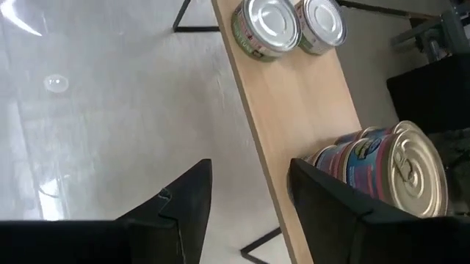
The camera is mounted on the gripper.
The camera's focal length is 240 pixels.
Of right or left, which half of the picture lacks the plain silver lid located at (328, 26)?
left
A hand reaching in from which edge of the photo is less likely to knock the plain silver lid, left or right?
left
